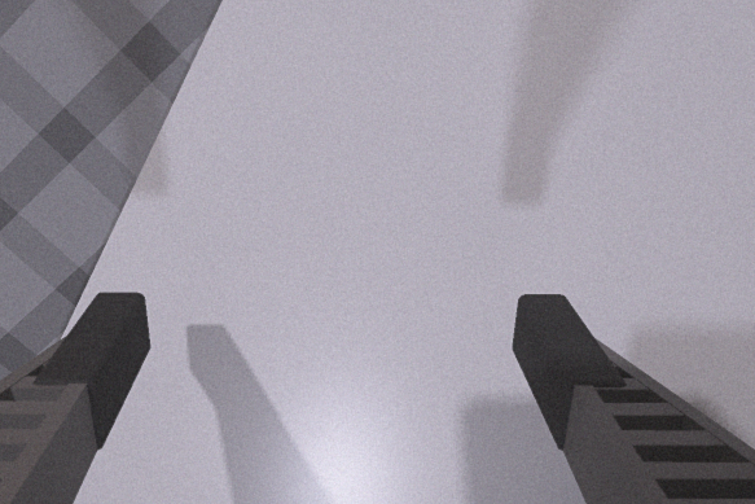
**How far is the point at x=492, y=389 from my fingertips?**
5.1 centimetres

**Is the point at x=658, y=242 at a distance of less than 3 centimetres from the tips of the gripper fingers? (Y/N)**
N

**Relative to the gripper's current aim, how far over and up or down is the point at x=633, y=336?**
6.6 centimetres to the right; 1.6 centimetres down

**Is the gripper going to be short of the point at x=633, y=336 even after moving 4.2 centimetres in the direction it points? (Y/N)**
N

